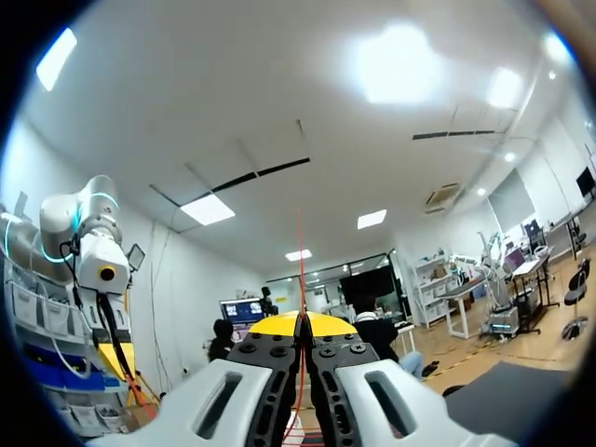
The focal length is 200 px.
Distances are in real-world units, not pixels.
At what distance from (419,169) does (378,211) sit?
1.243m

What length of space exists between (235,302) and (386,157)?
2699 millimetres

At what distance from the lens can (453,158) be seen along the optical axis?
2.267m

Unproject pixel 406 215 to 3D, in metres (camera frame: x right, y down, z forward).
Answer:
(2.301, -0.272, 3.955)

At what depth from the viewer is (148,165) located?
147.0 cm

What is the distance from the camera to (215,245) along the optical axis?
364.5 cm

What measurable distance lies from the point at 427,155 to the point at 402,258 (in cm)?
301.7

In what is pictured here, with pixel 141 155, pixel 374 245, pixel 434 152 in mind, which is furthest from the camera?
pixel 374 245

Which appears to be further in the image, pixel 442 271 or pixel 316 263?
pixel 316 263

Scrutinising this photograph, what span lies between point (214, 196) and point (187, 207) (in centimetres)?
44.9

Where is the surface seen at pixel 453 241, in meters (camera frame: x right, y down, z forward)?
(3.878, 0.359, 4.003)

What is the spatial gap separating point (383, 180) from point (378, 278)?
141.0 cm

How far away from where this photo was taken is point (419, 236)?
4.430 m

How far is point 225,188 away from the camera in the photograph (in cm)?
218.6

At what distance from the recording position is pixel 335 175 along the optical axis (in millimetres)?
2378

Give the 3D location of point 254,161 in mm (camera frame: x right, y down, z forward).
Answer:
(-499, -680, 1899)

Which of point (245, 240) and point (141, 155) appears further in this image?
point (245, 240)

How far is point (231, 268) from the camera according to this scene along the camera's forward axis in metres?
4.460

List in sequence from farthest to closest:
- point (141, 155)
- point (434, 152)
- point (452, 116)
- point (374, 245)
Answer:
1. point (374, 245)
2. point (434, 152)
3. point (452, 116)
4. point (141, 155)

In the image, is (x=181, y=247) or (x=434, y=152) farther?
(x=181, y=247)

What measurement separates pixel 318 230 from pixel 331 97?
108.68 inches

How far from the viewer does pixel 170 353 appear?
179.3 cm

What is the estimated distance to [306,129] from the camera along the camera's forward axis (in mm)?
1649
